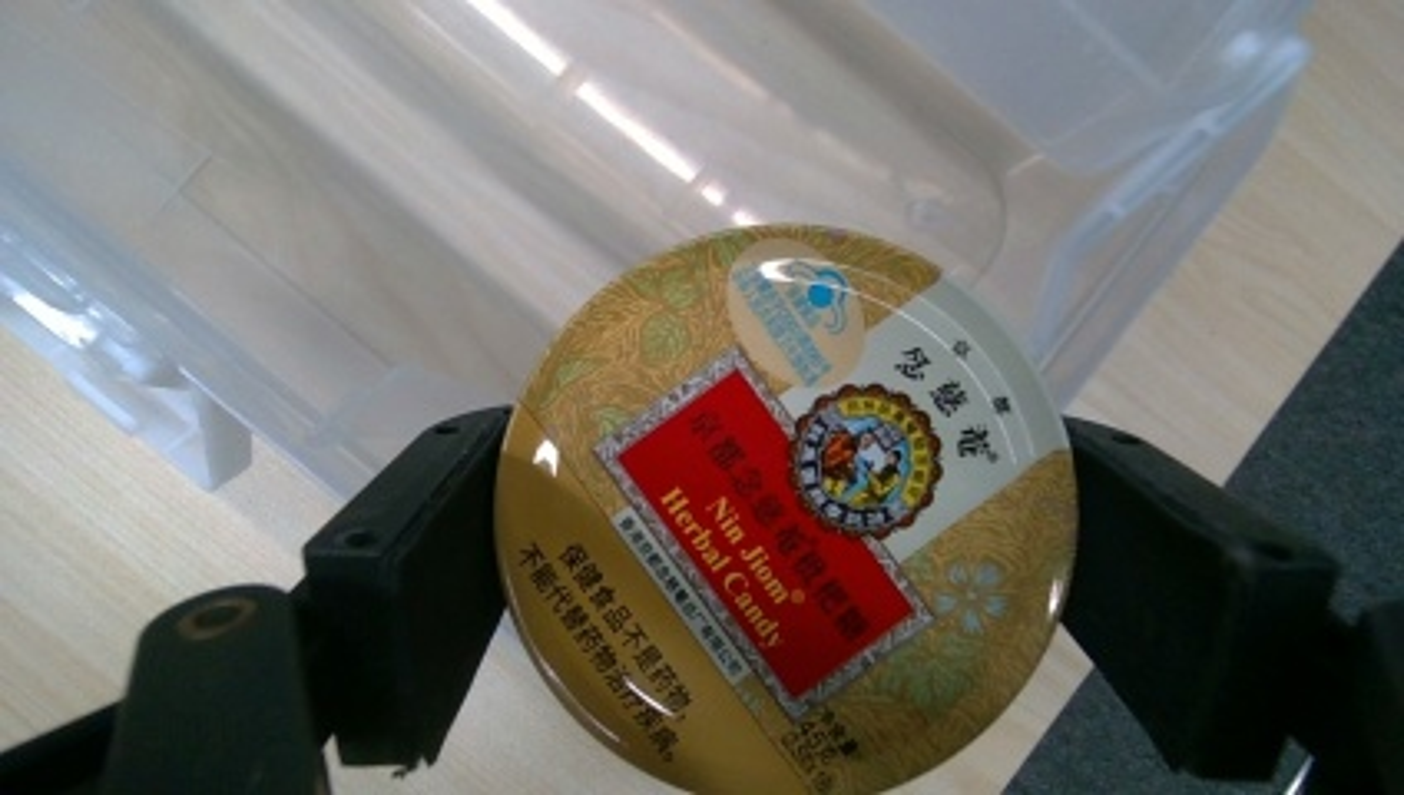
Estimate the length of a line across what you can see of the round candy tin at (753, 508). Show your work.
Actual size ~ 5.9 cm
Opposite edges: (498, 508), (1074, 508)
Apparent size = 1074 - 498 = 576 px
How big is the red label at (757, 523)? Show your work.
Actual size ~ 3.1 cm
Opposite edges: (676, 411), (853, 655)
Apparent size = sqrt((853 - 676)**2 + (655 - 411)**2) = 301 px
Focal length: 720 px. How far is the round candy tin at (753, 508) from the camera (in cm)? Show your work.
Distance from the camera = focal length * actual size / apparent size = 720 * 5.9 / 576 = 7.4 cm
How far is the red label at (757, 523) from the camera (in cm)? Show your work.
Distance from the camera = focal length * actual size / apparent size = 720 * 3.1 / 301 = 7.4 cm
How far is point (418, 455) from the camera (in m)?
0.081
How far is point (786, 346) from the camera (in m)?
0.073
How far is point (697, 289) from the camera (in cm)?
7.2
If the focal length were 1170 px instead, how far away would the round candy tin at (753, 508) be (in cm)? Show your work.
Distance from the camera = focal length * actual size / apparent size = 1170 * 5.9 / 576 = 12.0 cm
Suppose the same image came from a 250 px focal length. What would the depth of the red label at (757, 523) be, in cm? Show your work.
Distance from the camera = focal length * actual size / apparent size = 250 * 3.1 / 301 = 2.6 cm
